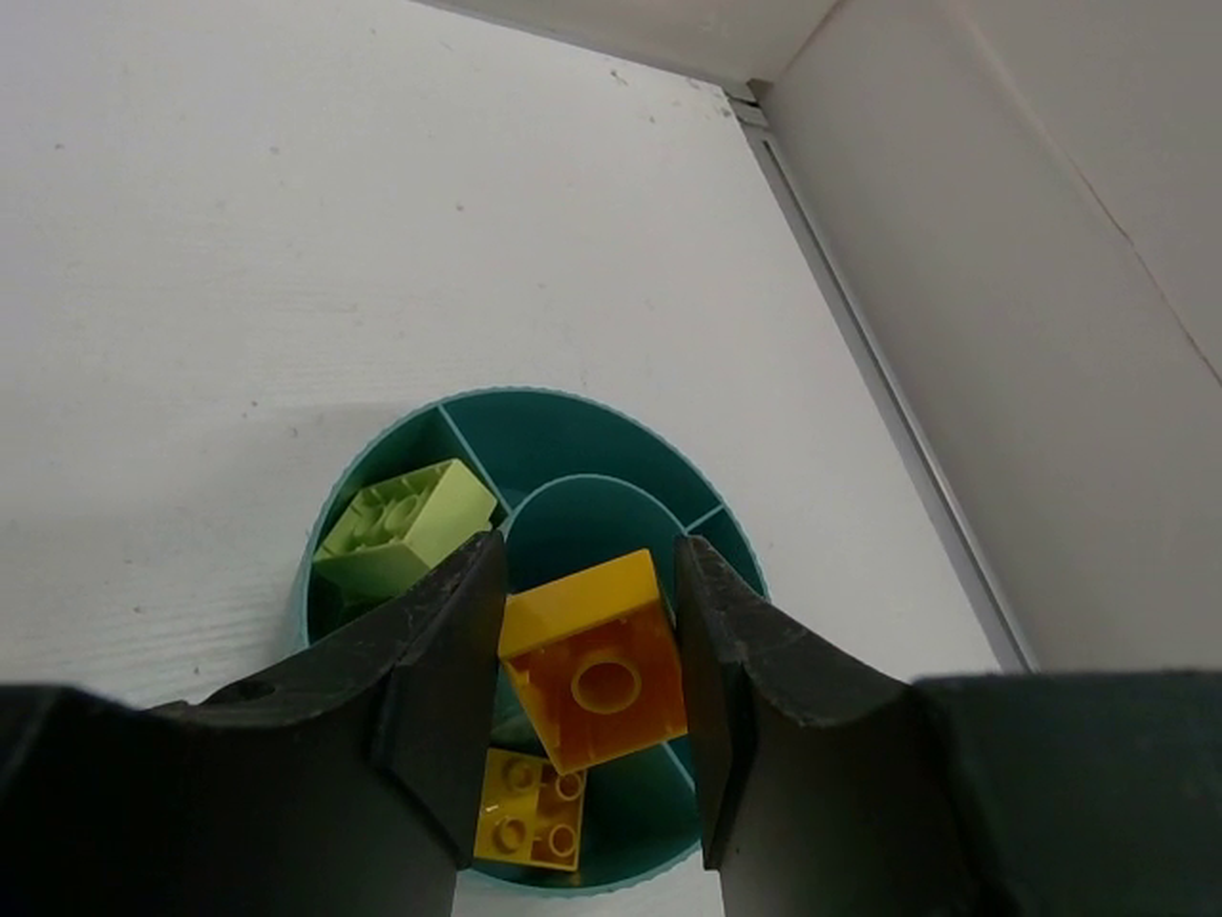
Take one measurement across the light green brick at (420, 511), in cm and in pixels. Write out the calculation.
Physical size ≈ 5.2 cm
Edges: (330, 580), (470, 474)
Apparent size = √((470 - 330)² + (580 - 474)²) = 176 px
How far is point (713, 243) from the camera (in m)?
0.50
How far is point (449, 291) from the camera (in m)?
0.37
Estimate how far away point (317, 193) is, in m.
0.36
